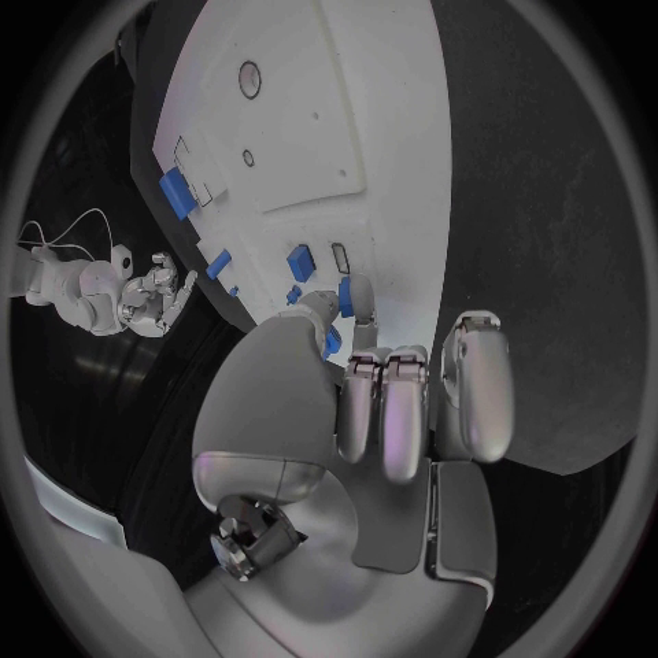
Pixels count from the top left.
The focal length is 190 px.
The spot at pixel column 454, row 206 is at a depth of 82 mm.
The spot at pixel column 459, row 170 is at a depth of 69 mm.
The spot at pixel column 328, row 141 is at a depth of 83 mm.
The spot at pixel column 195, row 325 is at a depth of 1160 mm.
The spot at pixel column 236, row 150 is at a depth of 112 mm.
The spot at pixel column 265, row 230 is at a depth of 166 mm.
